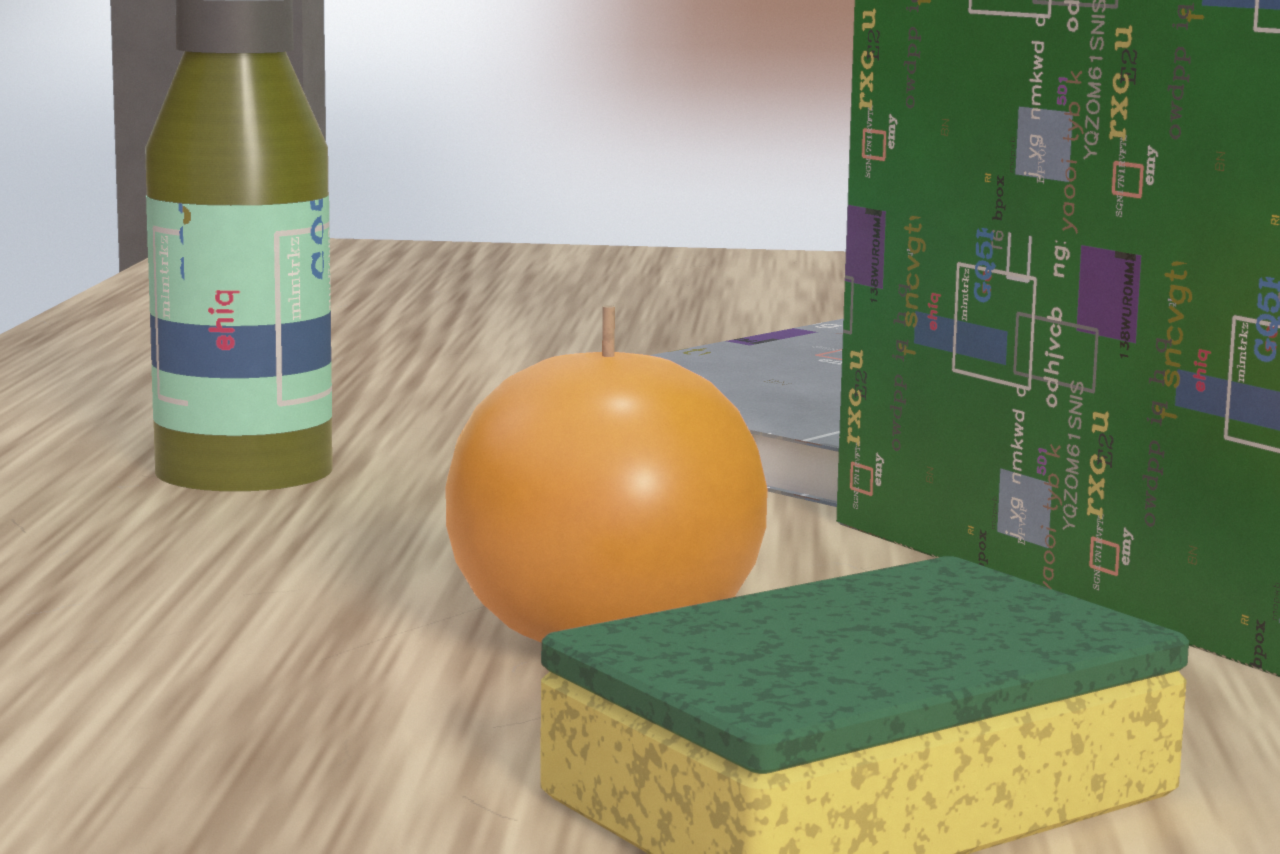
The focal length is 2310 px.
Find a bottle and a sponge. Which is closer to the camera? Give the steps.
Bottle: at (239, 258), depth ~ 58.8 cm
Sponge: at (862, 716), depth ~ 35.4 cm
Comparison: 35.4 < 58.8
Closer: sponge
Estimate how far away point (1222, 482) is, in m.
0.472
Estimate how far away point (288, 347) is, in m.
0.598
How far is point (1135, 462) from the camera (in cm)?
49.1
